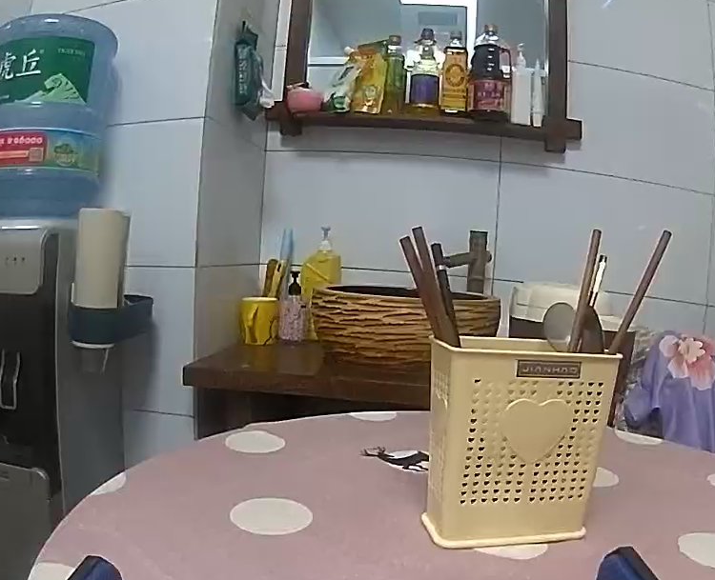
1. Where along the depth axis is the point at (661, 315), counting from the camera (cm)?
It's about 138.5 cm away.
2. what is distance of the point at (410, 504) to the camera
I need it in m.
0.496 m or so.
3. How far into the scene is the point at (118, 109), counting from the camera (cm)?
Looks like 111.7 cm.
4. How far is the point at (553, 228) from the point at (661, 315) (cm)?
roughly 36.9 cm
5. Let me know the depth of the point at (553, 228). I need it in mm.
1413 mm or so.
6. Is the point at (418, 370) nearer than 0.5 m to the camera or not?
No.
